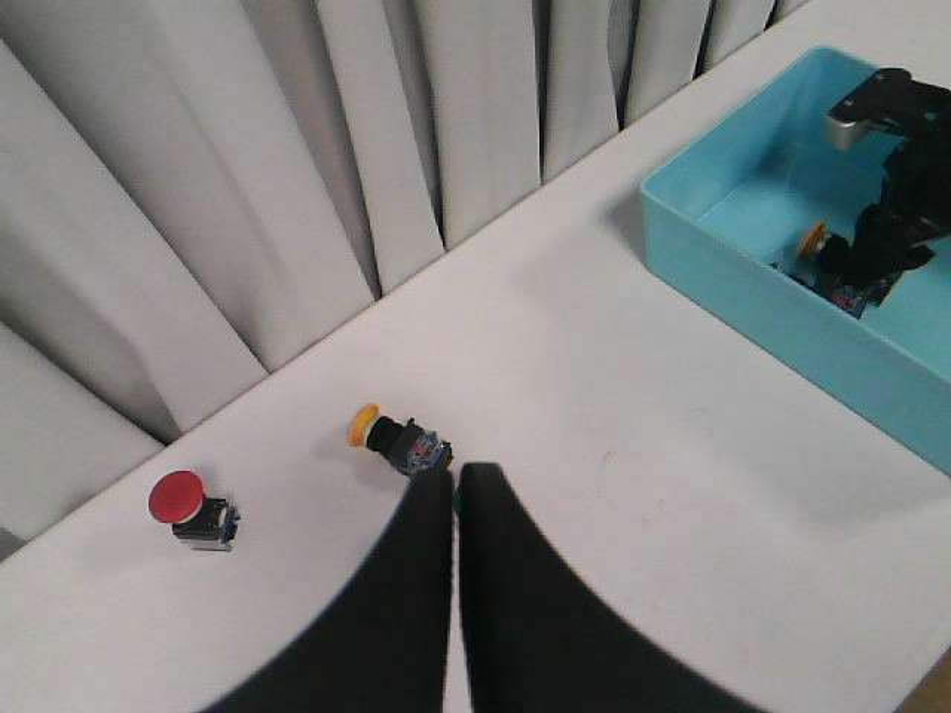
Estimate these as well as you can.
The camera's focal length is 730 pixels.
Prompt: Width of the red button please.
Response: Roughly 0.036 m

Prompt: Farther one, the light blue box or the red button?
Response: The light blue box

